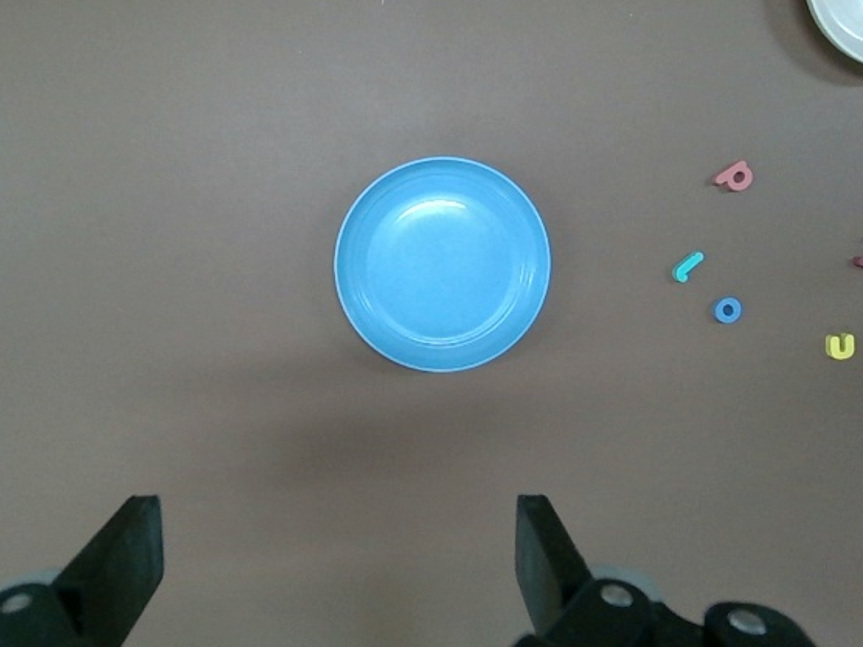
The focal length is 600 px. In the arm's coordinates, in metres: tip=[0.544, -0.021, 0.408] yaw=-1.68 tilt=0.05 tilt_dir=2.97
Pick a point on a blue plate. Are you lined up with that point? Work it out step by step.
Blue plate: pixel (441, 267)
Going straight down, the gripper lands at: (369, 288)
Offset right in the image ≈ 0.068 m
Offset up in the image ≈ 0.019 m
Image right, in the arm's axes = (cos(yaw), sin(yaw)) = (cos(-1.68), sin(-1.68)) = (-0.109, -0.994)
Image up, in the arm's axes = (-sin(yaw), cos(yaw)) = (0.994, -0.109)
Move = offset right × image right + offset up × image up = 0.068 × (-0.109, -0.994) + 0.019 × (0.994, -0.109) = (0.011, -0.070) m
New position = tip + move = (0.544, -0.021) + (0.011, -0.070) = (0.555, -0.091) m
Length of the move = √(0.011² + (-0.070)²) = 0.071 m
Lined up (within 0.02 m)? 0.071 ≥ 0.02, so no
